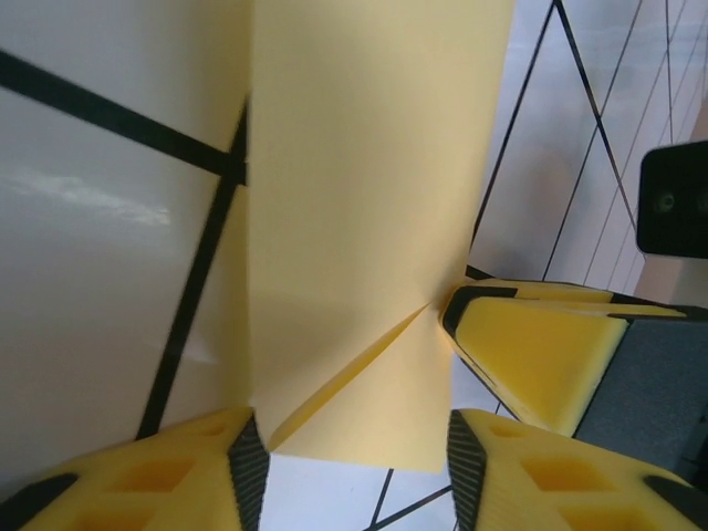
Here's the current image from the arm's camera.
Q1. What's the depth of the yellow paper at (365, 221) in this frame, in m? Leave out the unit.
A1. 0.106

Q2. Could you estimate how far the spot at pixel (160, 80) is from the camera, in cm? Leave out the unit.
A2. 6.3

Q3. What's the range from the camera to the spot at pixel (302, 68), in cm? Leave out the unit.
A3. 8.1

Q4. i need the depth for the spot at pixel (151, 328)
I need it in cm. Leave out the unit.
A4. 7.2

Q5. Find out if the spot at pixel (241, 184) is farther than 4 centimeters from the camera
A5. Yep

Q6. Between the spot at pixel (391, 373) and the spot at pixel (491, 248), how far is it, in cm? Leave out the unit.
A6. 6.8

